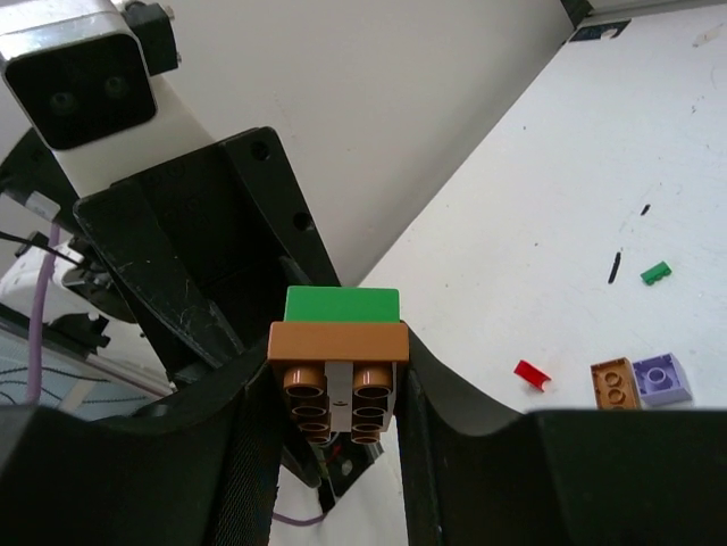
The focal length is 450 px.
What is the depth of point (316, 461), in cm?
14.0
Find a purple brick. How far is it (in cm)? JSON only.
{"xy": [660, 375], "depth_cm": 36.2}
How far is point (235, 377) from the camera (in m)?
0.094
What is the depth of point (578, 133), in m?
0.618
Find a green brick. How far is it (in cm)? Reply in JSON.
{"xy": [309, 304], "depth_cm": 11.9}
